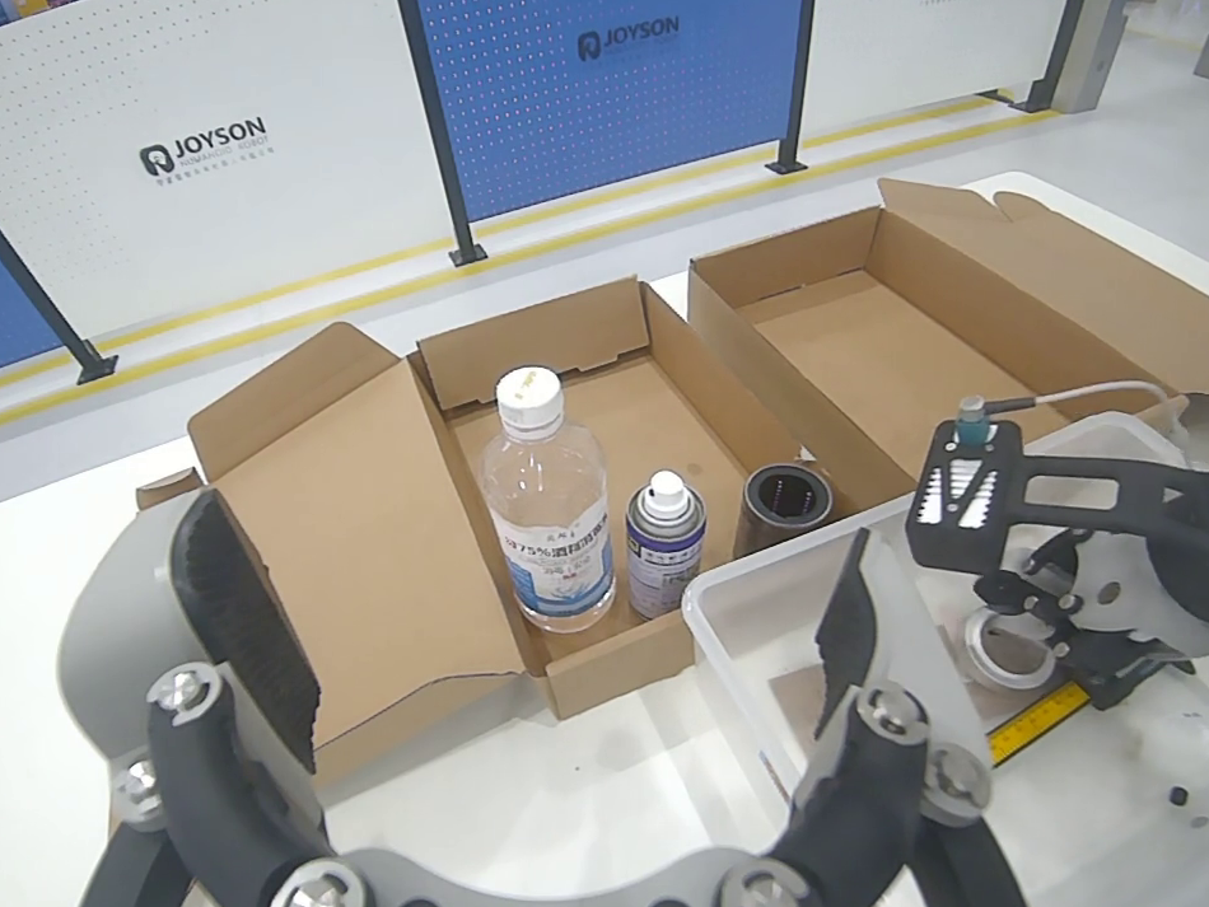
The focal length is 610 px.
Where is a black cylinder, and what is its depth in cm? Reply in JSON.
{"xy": [779, 506], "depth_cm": 37.9}
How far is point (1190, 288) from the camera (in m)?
0.543
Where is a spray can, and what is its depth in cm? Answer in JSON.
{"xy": [666, 545], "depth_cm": 33.4}
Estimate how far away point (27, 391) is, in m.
2.186
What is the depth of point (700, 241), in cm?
221.3
